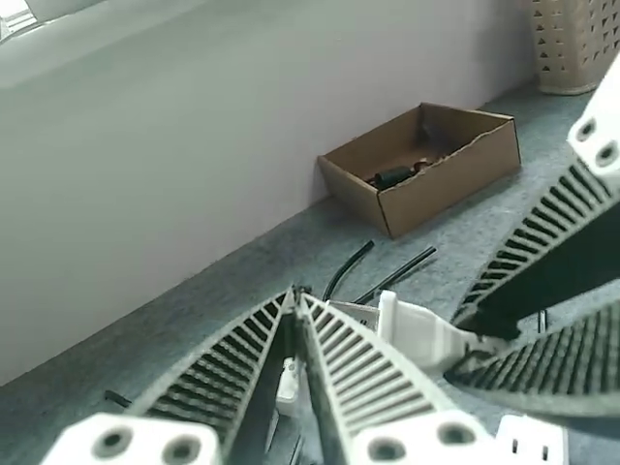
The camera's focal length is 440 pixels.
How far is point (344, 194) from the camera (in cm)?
47.3
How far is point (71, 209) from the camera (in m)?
0.42
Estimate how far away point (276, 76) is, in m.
0.46
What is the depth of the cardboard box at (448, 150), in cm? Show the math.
True size ≈ 17.8 cm
Edges: (345, 204), (511, 118)
Apparent size = √((511 − 345)² + (204 − 118)²) = 187 px
Distance = focal length × true size / apparent size = 440 × 17.8 / 187 = 41.9 cm
